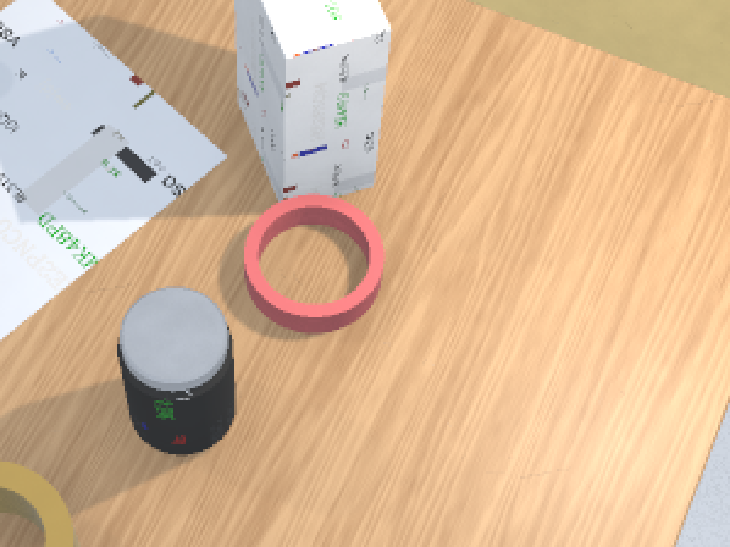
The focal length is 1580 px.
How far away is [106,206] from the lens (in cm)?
110.4

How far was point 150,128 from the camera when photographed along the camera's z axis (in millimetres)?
1137

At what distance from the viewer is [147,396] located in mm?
939

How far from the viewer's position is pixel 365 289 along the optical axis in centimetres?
105.6

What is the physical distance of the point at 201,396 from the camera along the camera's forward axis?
941 mm

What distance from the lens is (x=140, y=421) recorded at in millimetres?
986

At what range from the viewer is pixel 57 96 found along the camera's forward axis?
1.146m

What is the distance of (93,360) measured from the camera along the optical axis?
1047 mm
